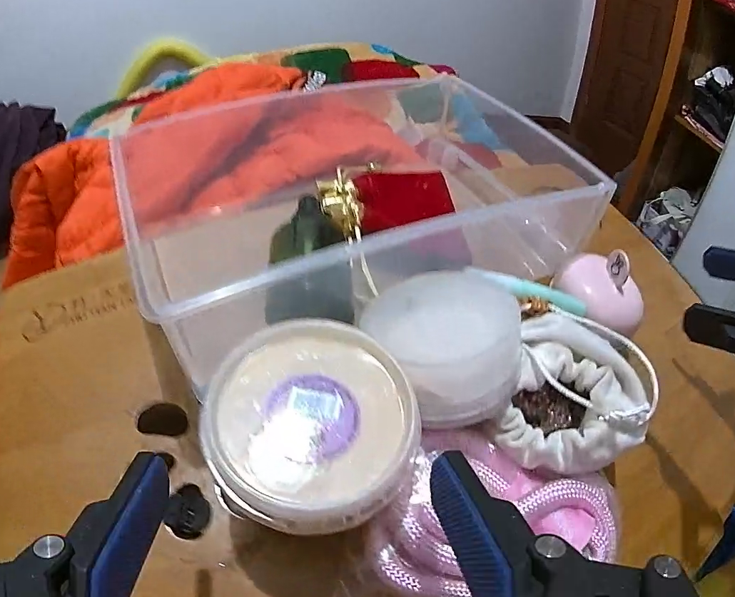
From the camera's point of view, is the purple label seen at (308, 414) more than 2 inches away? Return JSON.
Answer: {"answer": true}
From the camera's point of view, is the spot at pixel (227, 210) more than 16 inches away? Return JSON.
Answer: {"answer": false}
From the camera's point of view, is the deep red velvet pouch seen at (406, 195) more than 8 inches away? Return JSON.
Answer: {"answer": true}
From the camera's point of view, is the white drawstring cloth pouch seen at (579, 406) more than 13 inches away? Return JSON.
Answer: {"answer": false}
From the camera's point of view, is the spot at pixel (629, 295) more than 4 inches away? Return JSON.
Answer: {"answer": true}
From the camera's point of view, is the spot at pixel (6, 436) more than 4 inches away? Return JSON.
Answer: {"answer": true}
